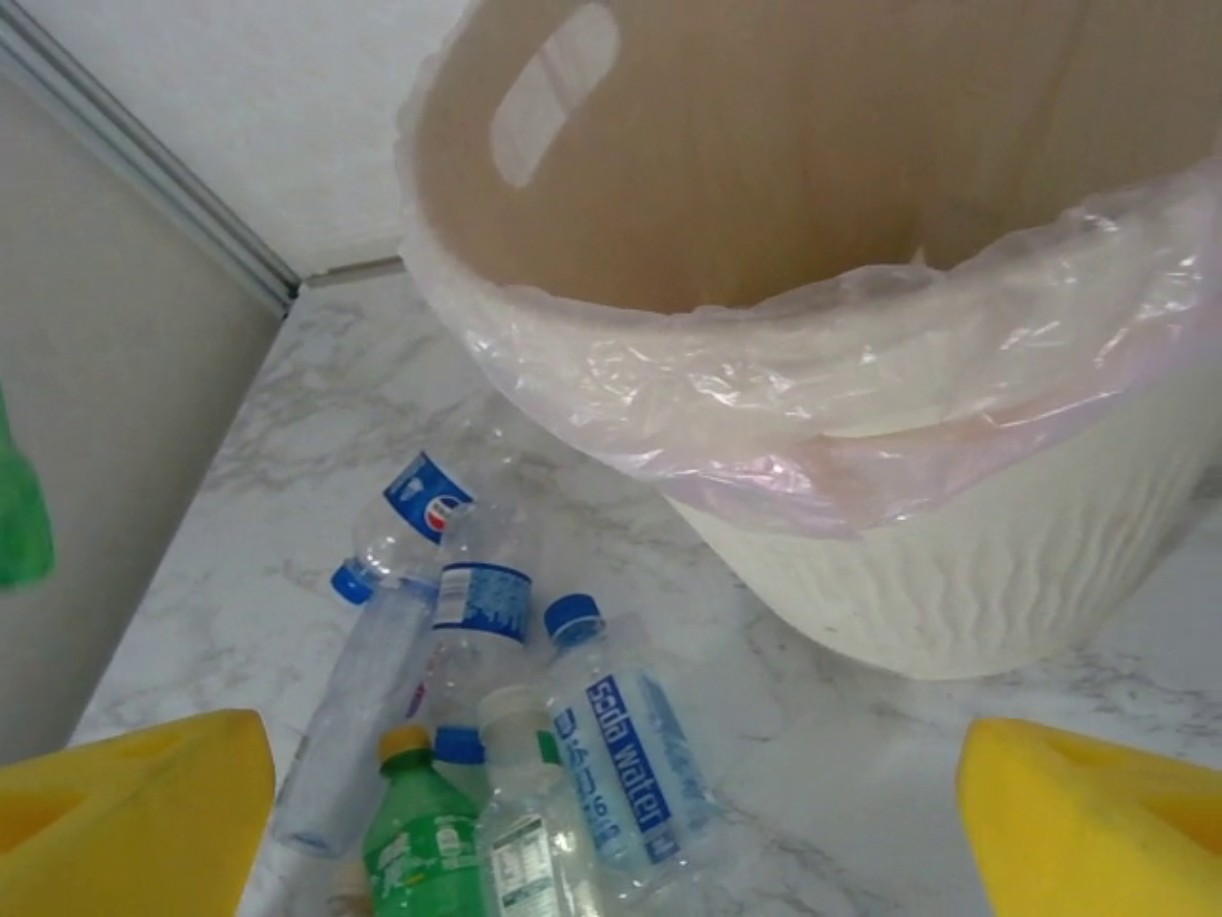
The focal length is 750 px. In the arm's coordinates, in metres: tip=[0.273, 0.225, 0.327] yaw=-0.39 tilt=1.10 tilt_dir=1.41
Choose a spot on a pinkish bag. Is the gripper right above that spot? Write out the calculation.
Pinkish bag: pixel (898, 411)
Spot straight below the gripper: below the picture
Offset right in the picture ≈ 0.043 m
Offset up in the picture ≈ 0.069 m
Picture right, in the arm's axes = (cos(yaw), sin(yaw)) = (cos(-0.39), sin(-0.39)) = (0.925, -0.380)
Picture up, in the arm's axes = (-sin(yaw), cos(yaw)) = (0.380, 0.925)
Move = offset right × picture right + offset up × picture up = 0.043 × (0.925, -0.380) + 0.069 × (0.380, 0.925) = (0.066, 0.047) m
Target = tip + move = (0.273, 0.225) + (0.066, 0.047) = (0.339, 0.272) m
Length of the move = √(0.066² + 0.047²) = 0.081 m
Lined up (within 0.02 m)? 0.081 ≥ 0.02, so no
